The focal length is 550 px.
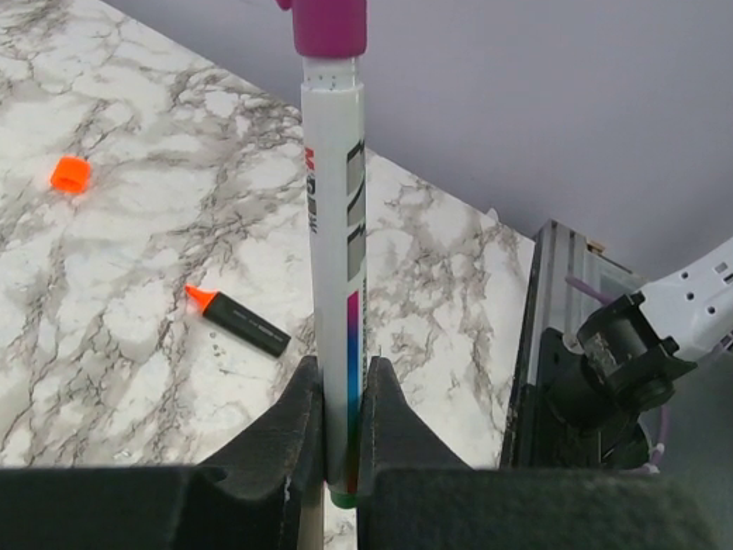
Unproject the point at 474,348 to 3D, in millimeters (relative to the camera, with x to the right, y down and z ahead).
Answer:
(112, 76, 567)

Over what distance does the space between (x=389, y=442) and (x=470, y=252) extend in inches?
23.67

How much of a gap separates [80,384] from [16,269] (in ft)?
0.380

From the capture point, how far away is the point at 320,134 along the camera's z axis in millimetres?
88

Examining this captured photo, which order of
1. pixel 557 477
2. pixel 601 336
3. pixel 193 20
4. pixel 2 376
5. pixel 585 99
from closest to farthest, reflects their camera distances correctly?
pixel 557 477 → pixel 2 376 → pixel 601 336 → pixel 585 99 → pixel 193 20

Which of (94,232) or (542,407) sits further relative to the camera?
(542,407)

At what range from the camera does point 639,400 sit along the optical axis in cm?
45.3

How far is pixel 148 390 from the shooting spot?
0.408 meters

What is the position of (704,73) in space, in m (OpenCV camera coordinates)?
(0.379, -0.225, 0.617)

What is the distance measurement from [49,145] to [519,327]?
0.514 meters

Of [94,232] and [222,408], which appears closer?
[222,408]

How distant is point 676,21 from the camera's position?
0.595m

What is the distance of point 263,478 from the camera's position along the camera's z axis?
0.070 m

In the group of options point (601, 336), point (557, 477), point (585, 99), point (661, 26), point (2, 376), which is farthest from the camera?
point (585, 99)

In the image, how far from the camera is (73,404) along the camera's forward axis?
1.252ft

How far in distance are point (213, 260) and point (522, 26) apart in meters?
0.437

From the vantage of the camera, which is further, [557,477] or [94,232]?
[94,232]

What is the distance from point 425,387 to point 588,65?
0.424 metres

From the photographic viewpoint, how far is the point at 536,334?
61.0 cm

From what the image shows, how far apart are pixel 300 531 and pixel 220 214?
51.5 cm

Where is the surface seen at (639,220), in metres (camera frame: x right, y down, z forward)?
(0.370, -0.074, 0.741)

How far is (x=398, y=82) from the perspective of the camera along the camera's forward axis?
0.715 meters

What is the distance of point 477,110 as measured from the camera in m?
0.709
